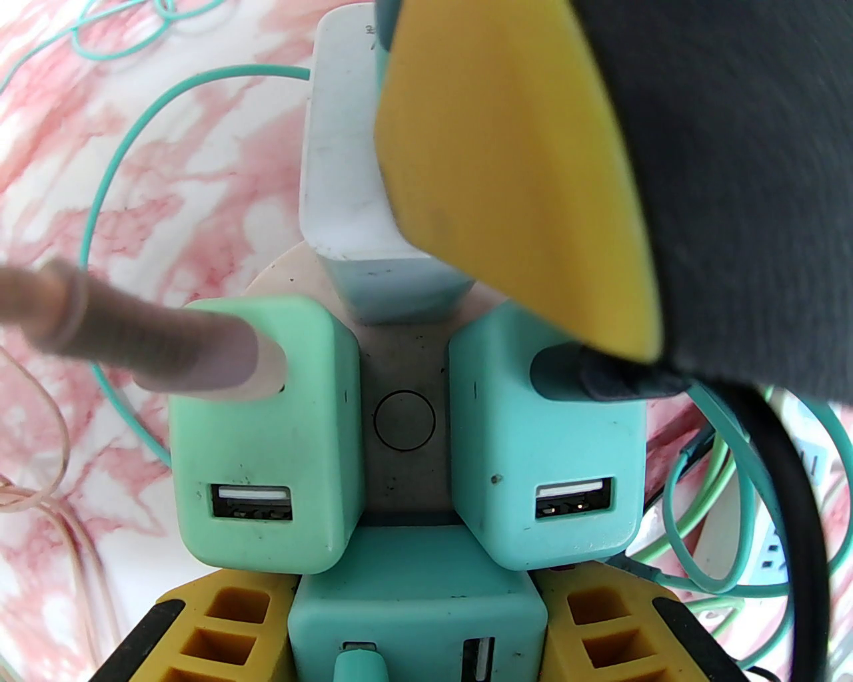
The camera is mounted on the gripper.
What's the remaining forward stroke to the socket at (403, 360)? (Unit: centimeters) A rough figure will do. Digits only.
3
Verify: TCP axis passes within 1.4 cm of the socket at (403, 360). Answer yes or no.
No
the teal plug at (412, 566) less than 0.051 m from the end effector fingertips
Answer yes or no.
Yes
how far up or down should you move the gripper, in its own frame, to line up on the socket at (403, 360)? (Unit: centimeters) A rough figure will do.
up: 3
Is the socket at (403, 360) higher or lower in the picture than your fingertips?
Higher
